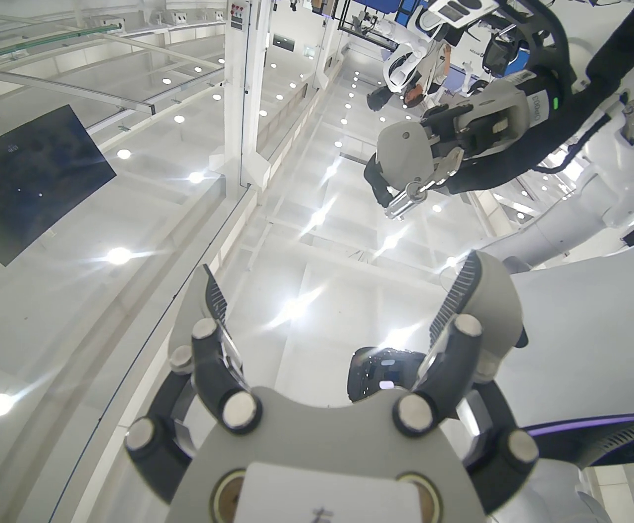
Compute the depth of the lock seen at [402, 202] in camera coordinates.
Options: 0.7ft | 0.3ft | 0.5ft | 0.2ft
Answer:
0.7ft
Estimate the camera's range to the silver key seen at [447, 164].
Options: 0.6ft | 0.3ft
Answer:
0.6ft
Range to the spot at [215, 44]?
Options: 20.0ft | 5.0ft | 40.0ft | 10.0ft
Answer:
20.0ft
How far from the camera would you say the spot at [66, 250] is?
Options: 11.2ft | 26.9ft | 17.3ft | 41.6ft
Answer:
11.2ft
